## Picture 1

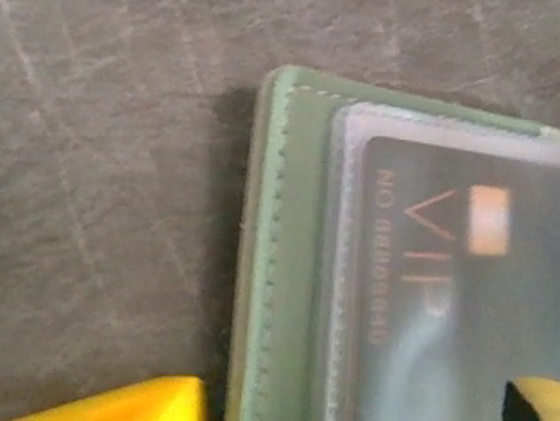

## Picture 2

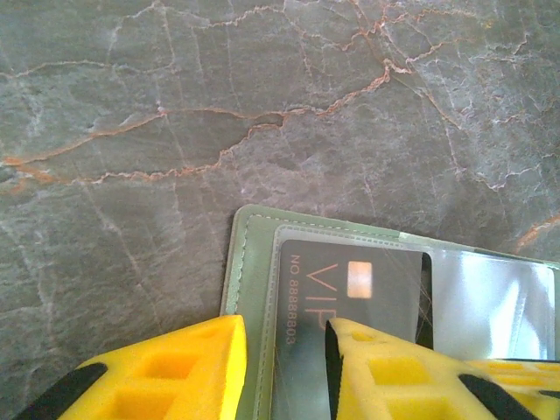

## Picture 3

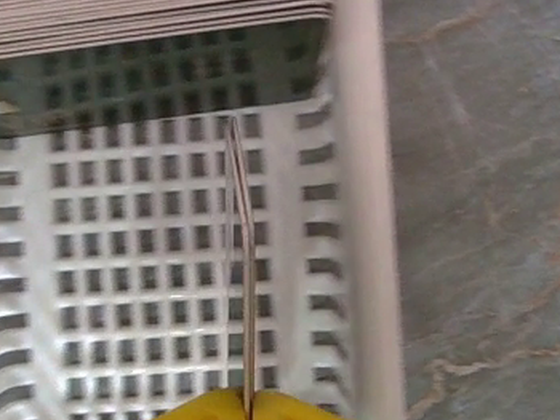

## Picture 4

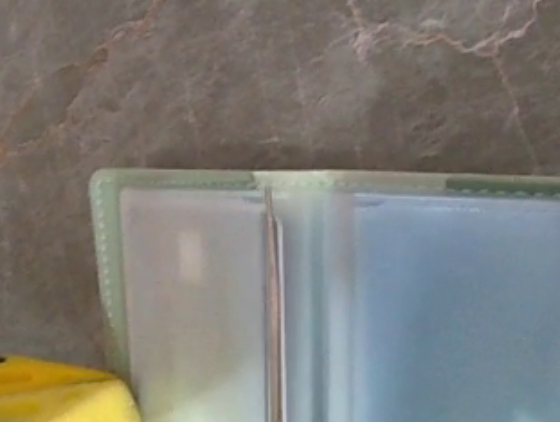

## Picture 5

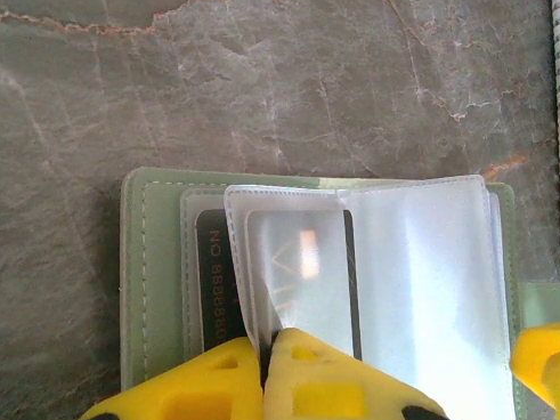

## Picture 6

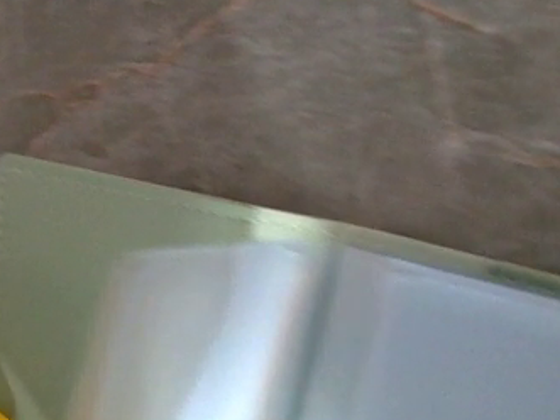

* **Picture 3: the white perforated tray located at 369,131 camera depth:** 12.6cm.
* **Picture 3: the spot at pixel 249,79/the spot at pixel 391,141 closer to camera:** The spot at pixel 249,79.
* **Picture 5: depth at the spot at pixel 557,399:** 12.0cm.
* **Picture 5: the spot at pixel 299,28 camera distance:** 12.9cm.
